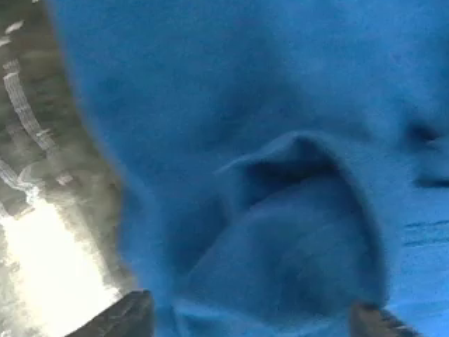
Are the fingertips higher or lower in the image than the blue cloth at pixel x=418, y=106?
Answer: The fingertips are lower in the image.
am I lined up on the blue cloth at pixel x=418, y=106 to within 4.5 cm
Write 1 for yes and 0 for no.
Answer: 0
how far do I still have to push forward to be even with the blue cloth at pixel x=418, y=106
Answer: The blue cloth at pixel x=418, y=106 is 4.9 cm ahead.
